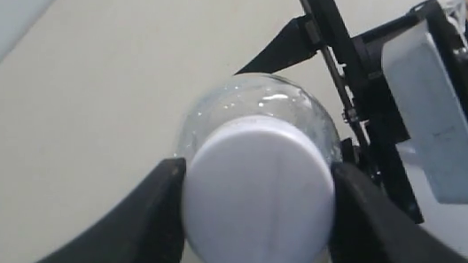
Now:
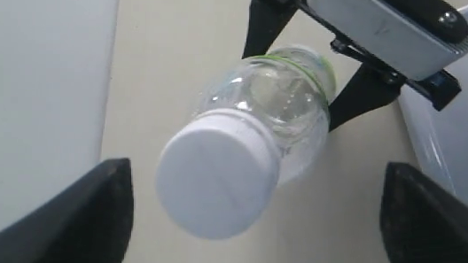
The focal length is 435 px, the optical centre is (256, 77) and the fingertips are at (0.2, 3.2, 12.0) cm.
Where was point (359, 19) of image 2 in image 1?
[430, 111]
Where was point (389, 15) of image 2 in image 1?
[462, 126]
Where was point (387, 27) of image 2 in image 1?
[451, 136]
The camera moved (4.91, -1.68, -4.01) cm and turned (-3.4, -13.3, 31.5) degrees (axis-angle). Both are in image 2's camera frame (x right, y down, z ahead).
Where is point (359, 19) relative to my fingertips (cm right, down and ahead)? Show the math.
In image 1: (430, 111)
Lens distortion: small
Corrected for the turn = (430, 111) rotated by (3.4, 13.3, -31.5) degrees = (541, -50)
Shift in x = 541 − 359 = 182 px
Pixels from centre = 541 − 256 = 285 px
Depth = (focal length × move right − pixels from centre × move ahead) / shift = (435 × 4.91 − 285 × (-4.01)) / 182 = (2135.85 − (-1142.85)) / 182 = 3278.7 / 182 = 18.0 cm
Right of the camera = (x − centre x) × depth / focal length = (359 − 256) × 18.0 / 435 = 4.3 cm
Down from the camera = (y − centre y) × depth / focal length = (19 − 77) × 18.0 / 435 = -2.4 cm
Offset = (right, down, depth) − fingertips = (4.3, -2.4, 18.0) − (0.2, 3.2, 12.0) = (4.1, -5.6, 6.0) cm
Would closing now pinch that exact spot? no
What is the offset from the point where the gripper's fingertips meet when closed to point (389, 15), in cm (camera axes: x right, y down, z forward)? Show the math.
In image 1: (462, 126)
Lens distortion: small
Corrected for the turn = (462, 126) rotated by (3.4, 13.3, -31.5) degrees = (586, -56)
Shift in x = 586 − 389 = 197 px
Pixels from centre = 586 − 256 = 330 px
Depth = (focal length × move right − pixels from centre × move ahead) / shift = (435 × 4.91 − 330 × (-4.01)) / 197 = (2135.85 − (-1323.3)) / 197 = 3459.15 / 197 = 17.6 cm
Right of the camera = (x − centre x) × depth / focal length = (389 − 256) × 17.6 / 435 = 5.4 cm
Down from the camera = (y − centre y) × depth / focal length = (15 − 77) × 17.6 / 435 = -2.5 cm
Offset = (right, down, depth) − fingertips = (5.4, -2.5, 17.6) − (0.2, 3.2, 12.0) = (5.2, -5.7, 5.6) cm
Would closing now pinch that exact spot? no
